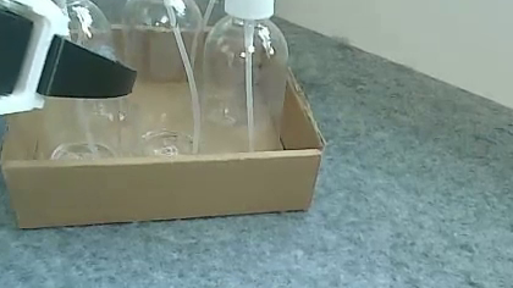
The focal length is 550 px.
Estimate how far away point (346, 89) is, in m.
0.432
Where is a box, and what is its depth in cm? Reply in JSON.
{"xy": [54, 193], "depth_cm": 26.2}
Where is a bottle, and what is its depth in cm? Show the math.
Position in the image: (247, 49)
Opposite edges: (209, 33), (281, 33)
Apparent size = 281 − 209 = 72 px
True size ≈ 3.5 cm
Depth = focal length × true size ÷ apparent size = 550 × 3.5 ÷ 72 = 26.7 cm
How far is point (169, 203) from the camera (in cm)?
28.3
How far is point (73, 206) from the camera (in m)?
0.271
